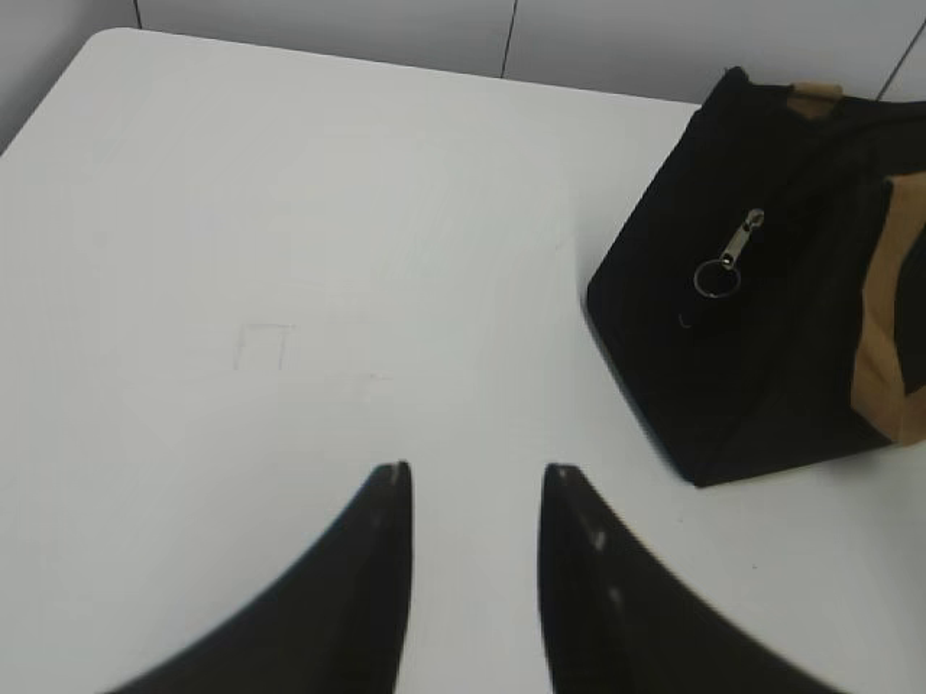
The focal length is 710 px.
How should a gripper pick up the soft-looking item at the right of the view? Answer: pinch a fold of the fabric gently
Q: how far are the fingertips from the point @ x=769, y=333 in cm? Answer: The gap between the jaw tips and the point @ x=769, y=333 is about 25.1 cm.
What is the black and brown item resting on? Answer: a white tabletop
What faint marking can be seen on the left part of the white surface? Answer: There are faint thin lines forming three sides of a small rectangle.
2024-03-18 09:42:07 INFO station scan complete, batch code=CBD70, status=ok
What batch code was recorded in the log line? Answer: The batch code recorded was CBD70.
